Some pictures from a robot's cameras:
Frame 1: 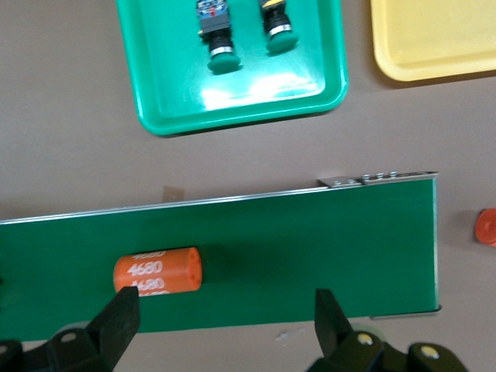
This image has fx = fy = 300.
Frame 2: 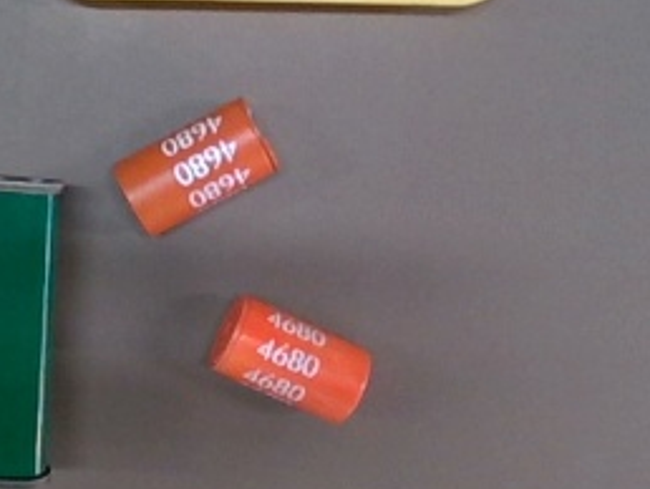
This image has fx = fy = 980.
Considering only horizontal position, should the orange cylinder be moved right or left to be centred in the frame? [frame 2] Right.
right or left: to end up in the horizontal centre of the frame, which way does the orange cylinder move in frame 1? Right.
